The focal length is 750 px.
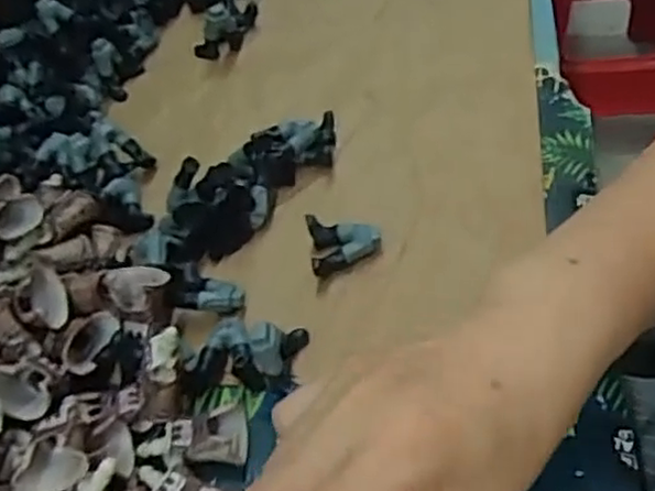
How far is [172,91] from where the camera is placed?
20.20 inches

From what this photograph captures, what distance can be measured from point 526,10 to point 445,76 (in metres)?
0.095

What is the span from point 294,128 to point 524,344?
0.234m

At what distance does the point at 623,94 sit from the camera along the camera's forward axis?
1335mm

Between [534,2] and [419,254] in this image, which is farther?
[534,2]

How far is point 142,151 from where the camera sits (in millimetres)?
469

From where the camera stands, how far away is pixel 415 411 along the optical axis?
23.1cm

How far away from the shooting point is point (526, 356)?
24.9 cm

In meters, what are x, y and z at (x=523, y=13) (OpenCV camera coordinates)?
(0.140, -0.165, 0.536)

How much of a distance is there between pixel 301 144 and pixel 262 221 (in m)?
0.053

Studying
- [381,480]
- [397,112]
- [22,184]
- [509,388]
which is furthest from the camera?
[397,112]

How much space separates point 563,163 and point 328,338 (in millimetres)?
172

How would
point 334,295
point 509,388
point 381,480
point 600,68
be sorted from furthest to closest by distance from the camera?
point 600,68
point 334,295
point 509,388
point 381,480

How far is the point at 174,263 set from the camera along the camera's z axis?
1.376 ft

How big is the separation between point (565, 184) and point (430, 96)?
0.376 feet

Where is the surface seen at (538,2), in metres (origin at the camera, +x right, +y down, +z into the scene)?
(0.155, -0.178, 0.553)

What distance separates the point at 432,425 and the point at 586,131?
27.8 cm

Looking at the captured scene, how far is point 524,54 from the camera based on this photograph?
498 millimetres

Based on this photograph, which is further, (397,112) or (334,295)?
(397,112)

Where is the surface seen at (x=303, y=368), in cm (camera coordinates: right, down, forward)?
(-1.2, 6.0, 36.8)

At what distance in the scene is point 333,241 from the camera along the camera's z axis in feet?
1.351

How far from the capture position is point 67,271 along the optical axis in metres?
0.390
